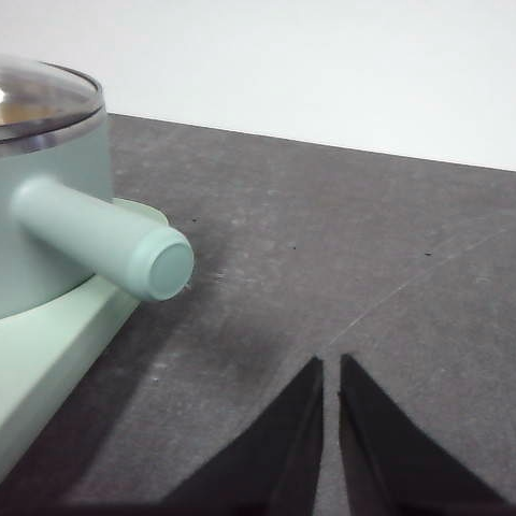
The estimated width of the pot handle is 2.8 centimetres.
In real life, the pot handle is about 8.7 centimetres long.
The 3D distance between the pot handle at (139, 253) and the lid at (28, 99) comes to 18.0 centimetres.
Relative to the camera, the pot handle sits at a depth of 18.7 centimetres.
